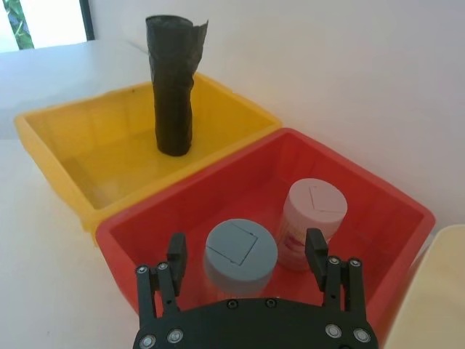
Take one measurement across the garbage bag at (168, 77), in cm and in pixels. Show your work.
Real size ≈ 15.9 cm
Edges: (159, 149), (177, 16)
Apparent size = √((177 − 159)² + (149 − 16)²) = 134 px
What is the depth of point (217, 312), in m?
0.107
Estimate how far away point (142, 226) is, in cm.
23.5
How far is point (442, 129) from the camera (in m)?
0.300
